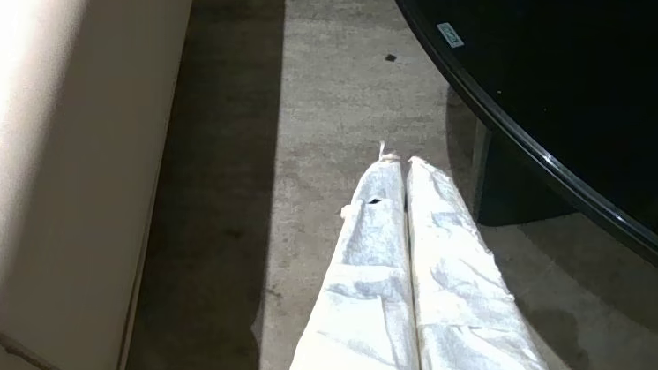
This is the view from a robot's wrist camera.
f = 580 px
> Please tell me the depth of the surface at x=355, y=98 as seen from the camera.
37.8 in
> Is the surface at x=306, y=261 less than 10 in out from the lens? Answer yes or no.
No
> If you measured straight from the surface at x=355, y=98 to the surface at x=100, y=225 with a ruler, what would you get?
21.8 in
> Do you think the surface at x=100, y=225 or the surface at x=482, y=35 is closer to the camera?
The surface at x=482, y=35
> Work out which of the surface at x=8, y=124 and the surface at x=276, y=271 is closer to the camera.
The surface at x=8, y=124
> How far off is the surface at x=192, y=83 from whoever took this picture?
38.5 in
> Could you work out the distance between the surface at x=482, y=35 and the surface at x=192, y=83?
25.9 in
